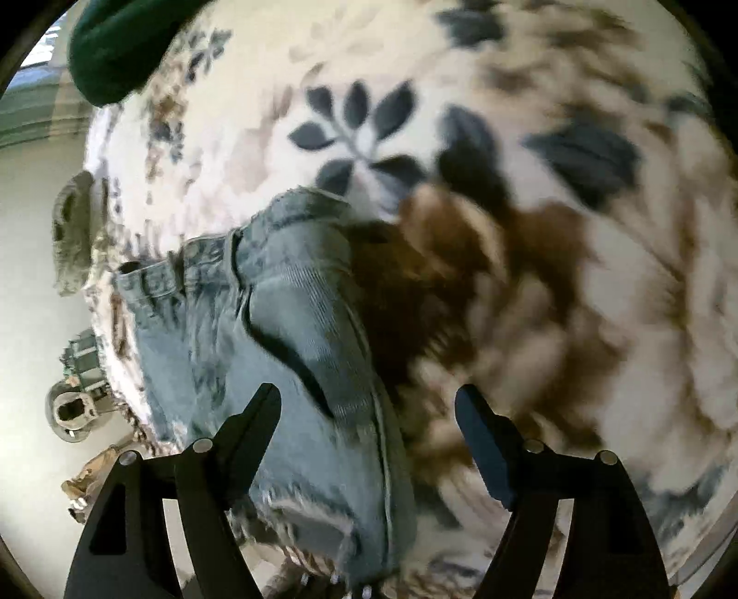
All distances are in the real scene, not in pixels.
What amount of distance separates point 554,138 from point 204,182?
190 millimetres

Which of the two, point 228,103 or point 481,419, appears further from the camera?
point 228,103

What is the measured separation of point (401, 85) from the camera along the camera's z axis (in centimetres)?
8.0

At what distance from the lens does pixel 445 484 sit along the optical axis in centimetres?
11.8

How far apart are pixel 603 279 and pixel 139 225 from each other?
1.257 ft

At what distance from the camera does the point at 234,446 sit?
6.8 centimetres

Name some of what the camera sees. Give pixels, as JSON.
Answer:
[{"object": "dark green blanket", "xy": [116, 51]}, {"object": "shorts", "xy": [286, 350]}, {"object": "grey-green folded cloth", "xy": [74, 231]}]

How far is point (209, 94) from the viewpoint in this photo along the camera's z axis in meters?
0.129

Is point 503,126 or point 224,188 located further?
point 224,188

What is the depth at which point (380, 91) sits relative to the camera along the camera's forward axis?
85mm

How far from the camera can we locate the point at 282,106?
0.106 metres

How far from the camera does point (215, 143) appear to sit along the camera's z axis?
13.5 cm

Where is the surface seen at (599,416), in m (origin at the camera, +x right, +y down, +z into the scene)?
(0.090, 0.041, 0.077)

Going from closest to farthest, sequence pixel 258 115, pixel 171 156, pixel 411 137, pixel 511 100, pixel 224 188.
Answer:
pixel 511 100, pixel 411 137, pixel 258 115, pixel 224 188, pixel 171 156

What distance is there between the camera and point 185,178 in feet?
0.524

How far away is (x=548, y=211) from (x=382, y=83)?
77mm

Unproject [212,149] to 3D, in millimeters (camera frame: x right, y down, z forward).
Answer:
(-98, -102, 138)

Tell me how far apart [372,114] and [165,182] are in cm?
19.7
